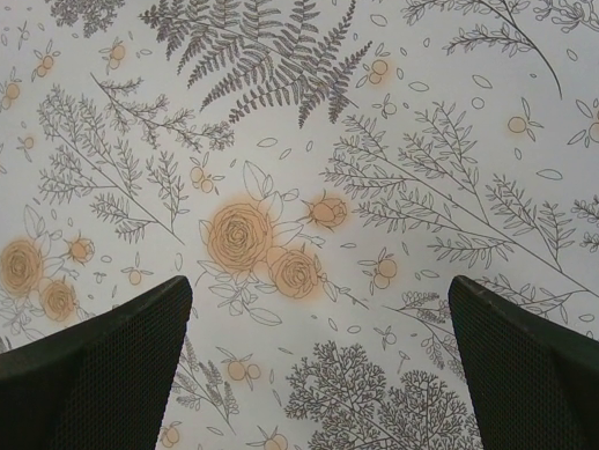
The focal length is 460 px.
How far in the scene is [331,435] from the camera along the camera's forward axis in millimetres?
243

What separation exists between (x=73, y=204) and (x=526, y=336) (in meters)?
0.301

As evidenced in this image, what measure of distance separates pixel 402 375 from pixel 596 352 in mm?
160

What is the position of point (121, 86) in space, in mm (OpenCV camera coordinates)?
(-117, -92, 305)

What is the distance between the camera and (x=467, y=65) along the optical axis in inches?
9.08

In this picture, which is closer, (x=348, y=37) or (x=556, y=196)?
(x=556, y=196)

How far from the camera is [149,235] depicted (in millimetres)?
291

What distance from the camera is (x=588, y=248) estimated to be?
207 mm

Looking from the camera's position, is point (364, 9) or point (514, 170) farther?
point (364, 9)

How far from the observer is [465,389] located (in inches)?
8.73

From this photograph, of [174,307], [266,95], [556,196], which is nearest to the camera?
[174,307]

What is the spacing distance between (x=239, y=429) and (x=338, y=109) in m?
0.191

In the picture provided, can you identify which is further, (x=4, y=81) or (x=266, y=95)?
(x=4, y=81)

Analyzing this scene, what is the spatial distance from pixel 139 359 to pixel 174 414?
0.191m

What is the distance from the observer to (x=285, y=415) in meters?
0.253

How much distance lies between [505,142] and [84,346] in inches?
8.15

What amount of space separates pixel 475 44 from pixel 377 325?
155 mm

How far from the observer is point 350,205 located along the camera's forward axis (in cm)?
24.8

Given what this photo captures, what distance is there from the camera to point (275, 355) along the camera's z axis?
0.844 feet

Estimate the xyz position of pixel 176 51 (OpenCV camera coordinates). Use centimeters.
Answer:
(-7.8, -11.0, 29.2)

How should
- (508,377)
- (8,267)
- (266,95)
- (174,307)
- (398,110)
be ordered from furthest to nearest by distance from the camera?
1. (8,267)
2. (266,95)
3. (398,110)
4. (174,307)
5. (508,377)

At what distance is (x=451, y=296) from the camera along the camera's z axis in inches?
5.80

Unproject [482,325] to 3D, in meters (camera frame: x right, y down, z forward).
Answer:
(0.048, 0.026, 0.117)
